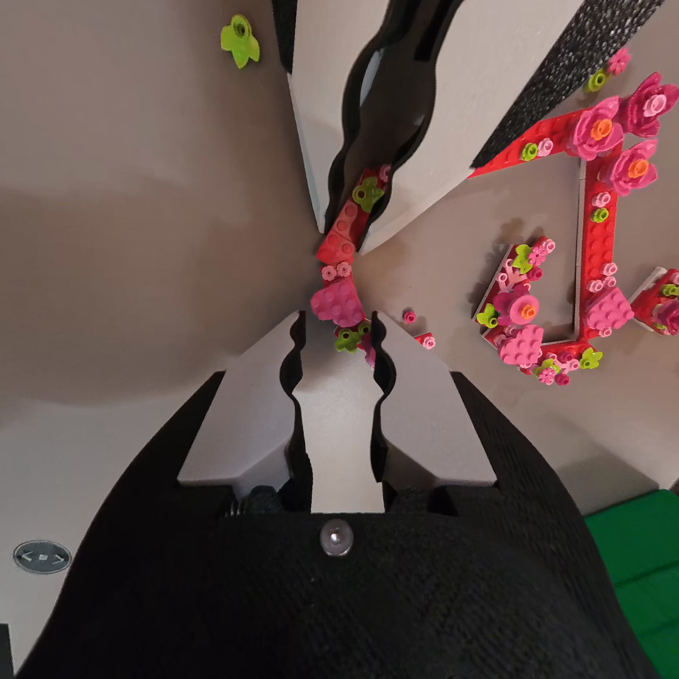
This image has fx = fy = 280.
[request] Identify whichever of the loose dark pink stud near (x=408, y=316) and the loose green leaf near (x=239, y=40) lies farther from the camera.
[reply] the loose dark pink stud
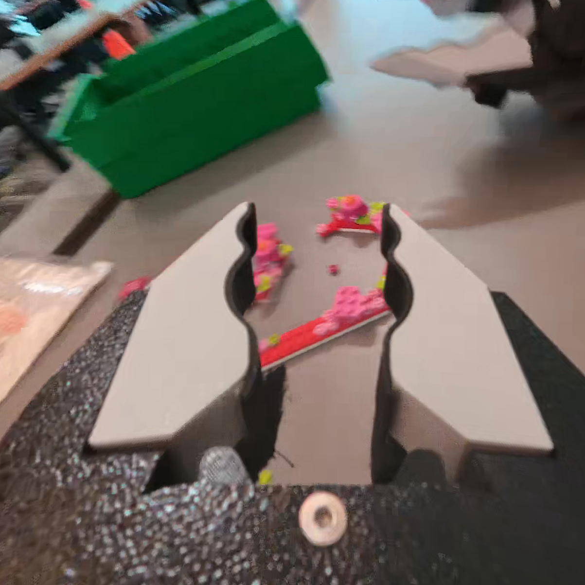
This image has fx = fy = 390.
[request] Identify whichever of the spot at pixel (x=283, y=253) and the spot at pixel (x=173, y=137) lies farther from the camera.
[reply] the spot at pixel (x=173, y=137)
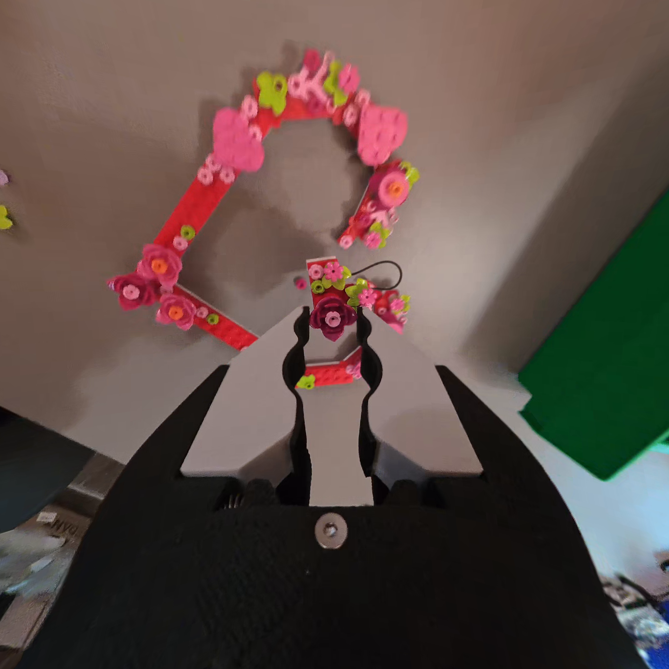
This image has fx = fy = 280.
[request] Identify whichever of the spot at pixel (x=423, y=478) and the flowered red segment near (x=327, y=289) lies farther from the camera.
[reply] the flowered red segment near (x=327, y=289)
